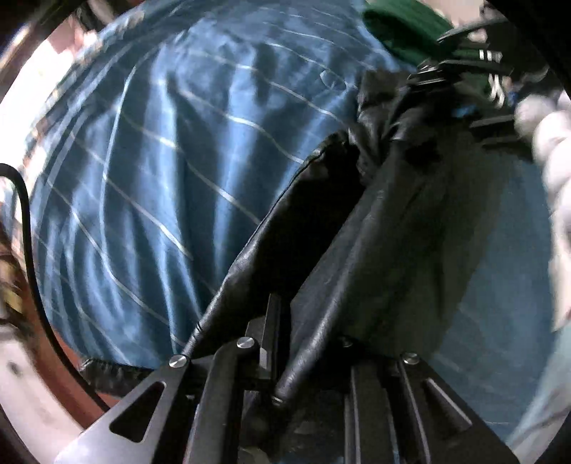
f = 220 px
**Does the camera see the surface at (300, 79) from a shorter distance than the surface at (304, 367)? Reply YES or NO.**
NO

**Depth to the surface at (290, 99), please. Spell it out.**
one hundred eighty-nine millimetres

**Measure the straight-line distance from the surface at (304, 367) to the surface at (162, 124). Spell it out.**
two hundred thirty-nine millimetres

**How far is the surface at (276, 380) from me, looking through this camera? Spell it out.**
sixty-six millimetres

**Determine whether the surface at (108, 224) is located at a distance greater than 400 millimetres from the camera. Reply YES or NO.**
NO

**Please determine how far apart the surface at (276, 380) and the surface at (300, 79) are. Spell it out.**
two hundred sixty-three millimetres

